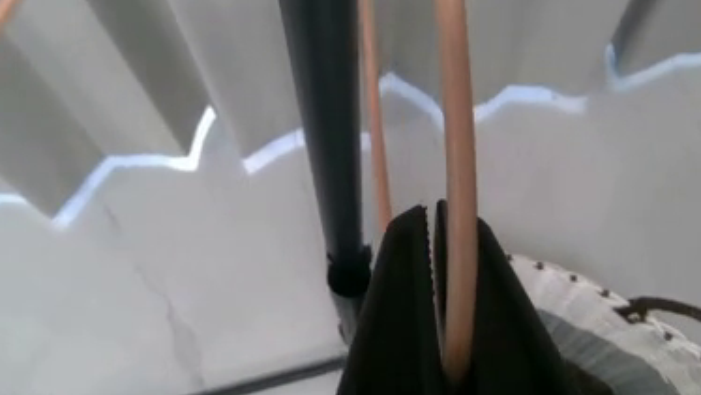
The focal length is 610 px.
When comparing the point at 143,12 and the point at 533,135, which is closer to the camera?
the point at 143,12

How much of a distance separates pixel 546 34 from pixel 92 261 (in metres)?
0.914

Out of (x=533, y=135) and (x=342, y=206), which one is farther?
(x=533, y=135)

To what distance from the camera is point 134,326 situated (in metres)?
1.073

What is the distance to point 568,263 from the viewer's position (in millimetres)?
1103

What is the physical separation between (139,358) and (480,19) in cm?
80.7

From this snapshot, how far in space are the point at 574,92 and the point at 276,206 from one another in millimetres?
650

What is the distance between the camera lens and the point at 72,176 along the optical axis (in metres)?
1.114

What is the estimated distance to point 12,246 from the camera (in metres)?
1.136

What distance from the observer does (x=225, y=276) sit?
1.107 meters

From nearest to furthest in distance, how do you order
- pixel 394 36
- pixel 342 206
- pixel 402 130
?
pixel 342 206 < pixel 394 36 < pixel 402 130

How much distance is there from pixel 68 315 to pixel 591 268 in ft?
3.118

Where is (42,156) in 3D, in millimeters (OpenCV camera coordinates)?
(-509, -67, 1034)

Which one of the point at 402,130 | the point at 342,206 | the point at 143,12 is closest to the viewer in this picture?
the point at 342,206

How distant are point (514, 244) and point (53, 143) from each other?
2.712 feet

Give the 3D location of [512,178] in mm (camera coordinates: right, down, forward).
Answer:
(320, -36, 1179)

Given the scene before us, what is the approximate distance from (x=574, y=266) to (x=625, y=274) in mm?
95

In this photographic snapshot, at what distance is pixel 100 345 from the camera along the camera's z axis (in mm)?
1060

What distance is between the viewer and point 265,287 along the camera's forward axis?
43.18 inches

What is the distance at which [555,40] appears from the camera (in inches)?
43.24

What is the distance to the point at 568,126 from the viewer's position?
1.225m

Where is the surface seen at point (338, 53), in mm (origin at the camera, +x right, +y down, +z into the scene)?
(-3, -41, 175)

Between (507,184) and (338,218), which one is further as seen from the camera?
(507,184)
